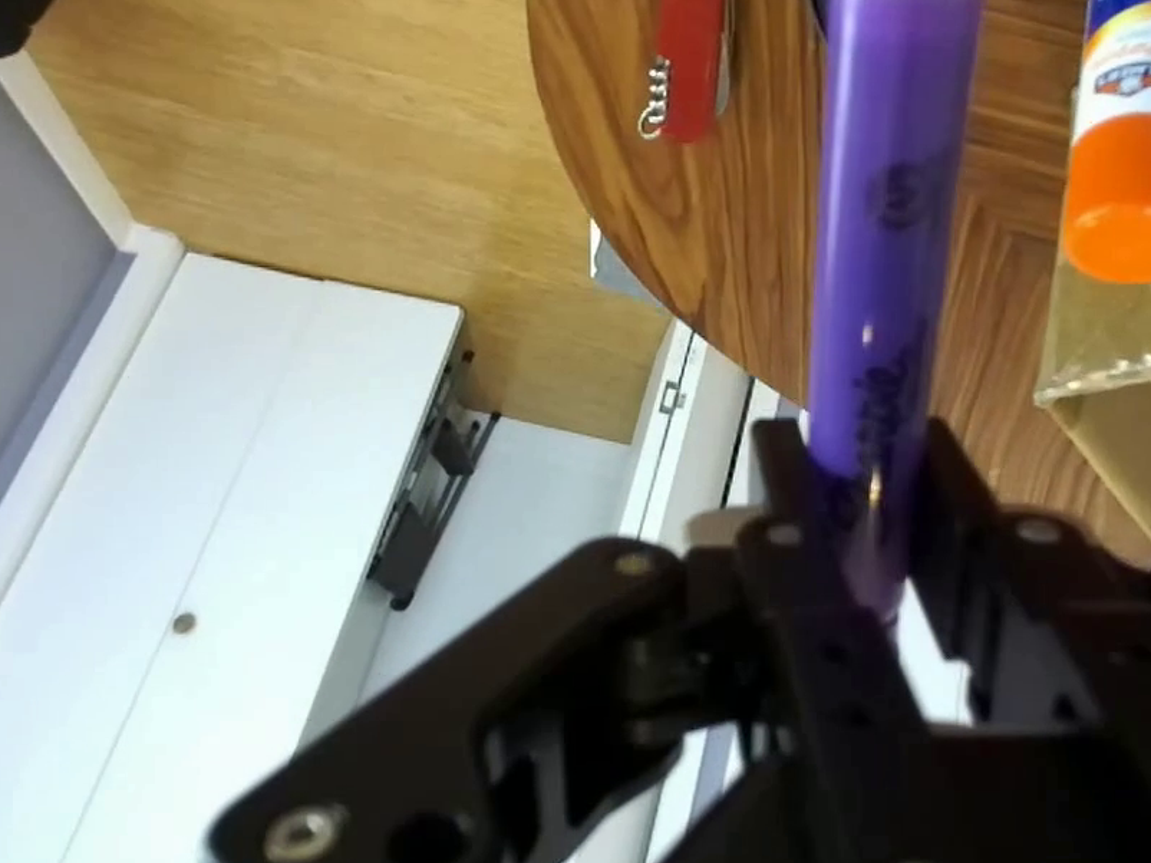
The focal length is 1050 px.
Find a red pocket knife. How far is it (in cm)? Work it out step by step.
Pixel: (693, 36)
Opposite edges: (658, 19), (730, 30)
Span in pixels = √((730 − 658)² + (30 − 19)²) = 73 px
Real span ≈ 2.2 cm
Depth = focal length × real span ÷ span in pixels = 1050 × 2.2 ÷ 73 = 31.6 cm
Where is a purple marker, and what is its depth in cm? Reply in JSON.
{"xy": [899, 193], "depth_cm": 12.4}
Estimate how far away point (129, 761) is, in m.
2.04
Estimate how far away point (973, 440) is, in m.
0.55
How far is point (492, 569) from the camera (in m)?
2.73
